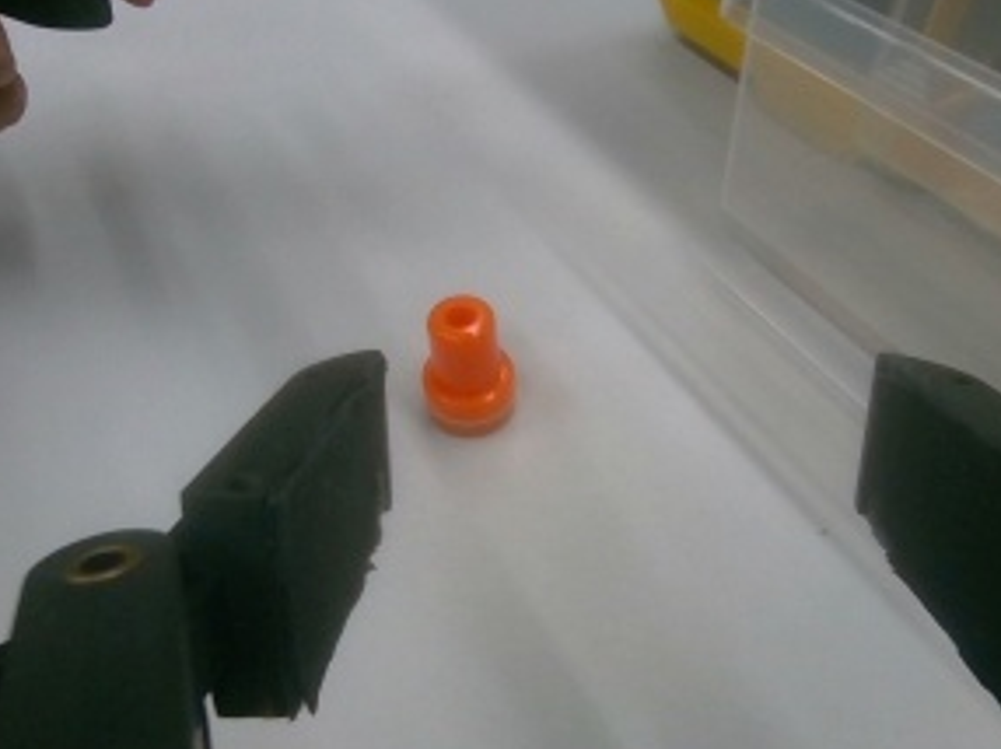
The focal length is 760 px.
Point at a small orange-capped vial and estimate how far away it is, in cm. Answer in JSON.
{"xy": [470, 369], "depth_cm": 19.8}
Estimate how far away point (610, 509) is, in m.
0.201
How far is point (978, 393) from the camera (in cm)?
8.6
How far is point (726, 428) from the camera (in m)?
0.219
